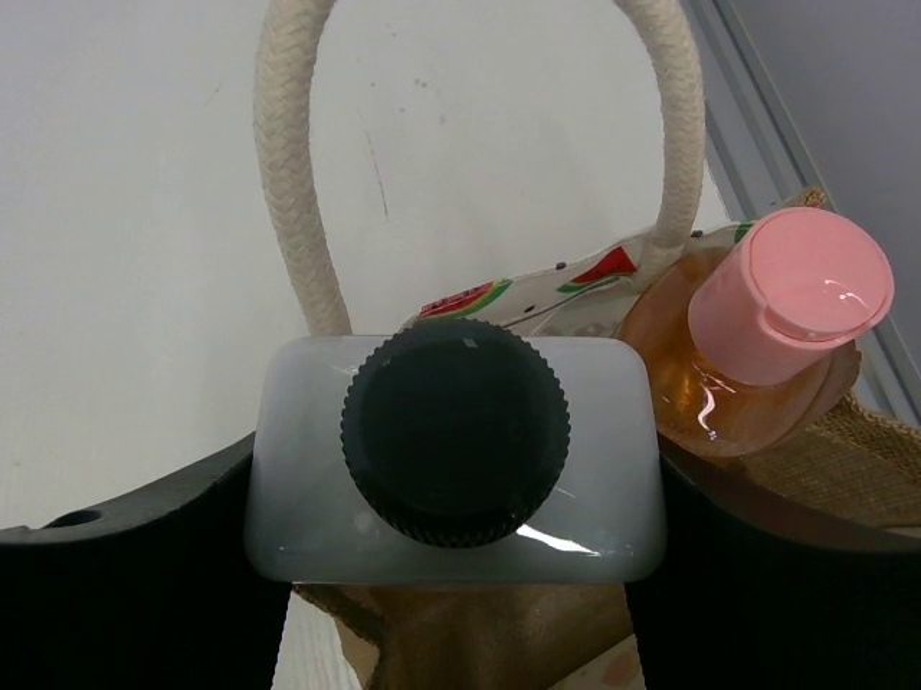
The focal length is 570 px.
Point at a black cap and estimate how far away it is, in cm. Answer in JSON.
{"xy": [455, 416], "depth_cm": 9.4}
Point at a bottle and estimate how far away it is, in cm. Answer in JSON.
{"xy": [737, 331], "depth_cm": 11.1}
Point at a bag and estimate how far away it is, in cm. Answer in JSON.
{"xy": [849, 466], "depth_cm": 17.7}
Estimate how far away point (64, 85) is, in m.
0.386
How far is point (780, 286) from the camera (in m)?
0.103
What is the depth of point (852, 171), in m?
0.374
